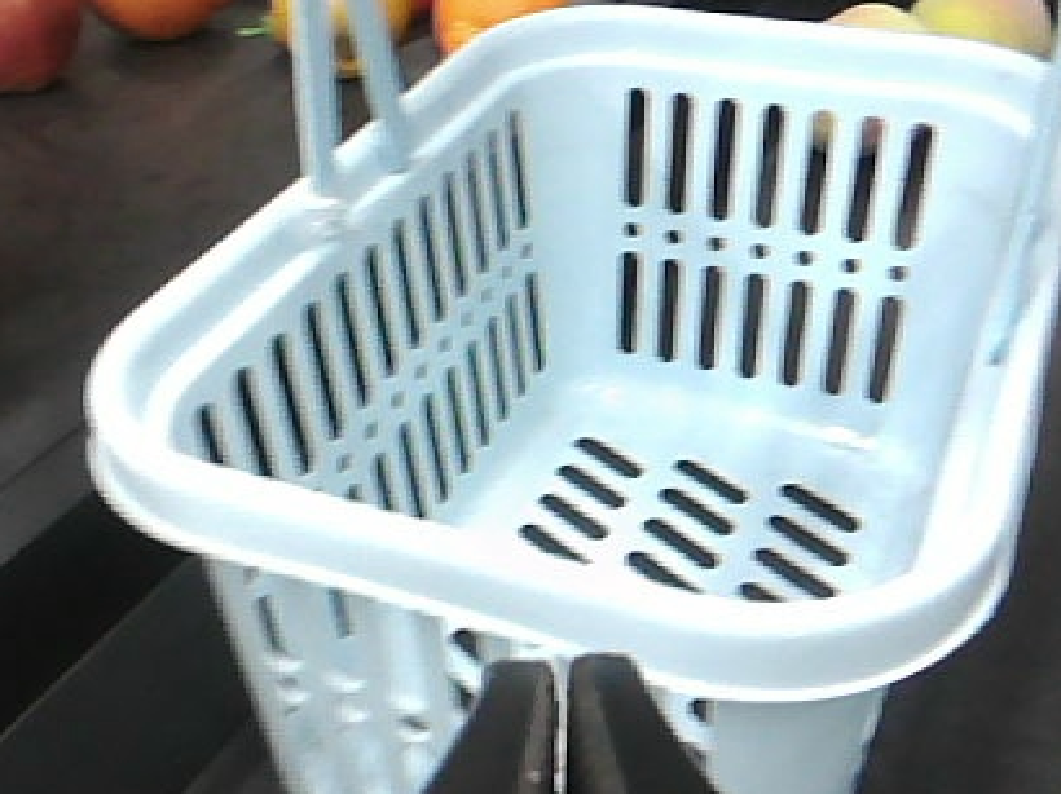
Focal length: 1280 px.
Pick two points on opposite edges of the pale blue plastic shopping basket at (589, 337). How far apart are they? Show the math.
Real span: about 20.1 cm
Opposite edges: (158, 291), (1040, 386)
Span in pixels = sqrt((1040 - 158)^2 + (386 - 291)^2) = 887 px
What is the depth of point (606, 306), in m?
0.50
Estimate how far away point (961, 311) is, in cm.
42.3
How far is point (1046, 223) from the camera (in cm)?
32.8
